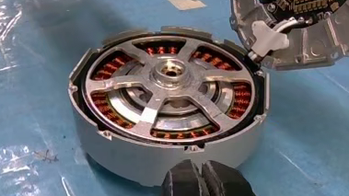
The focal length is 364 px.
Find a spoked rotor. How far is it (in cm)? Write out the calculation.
Pixel: (166, 86)
Endpoints: (77, 124), (268, 79)
Apparent span = √((268 - 77)² + (124 - 79)²) = 196 px
Actual span ≈ 9.1 cm
Depth = focal length · actual span / apparent span = 364 · 9.1 / 196 = 16.9 cm
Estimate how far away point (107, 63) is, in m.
0.180
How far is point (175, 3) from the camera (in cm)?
29.7
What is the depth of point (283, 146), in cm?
18.7
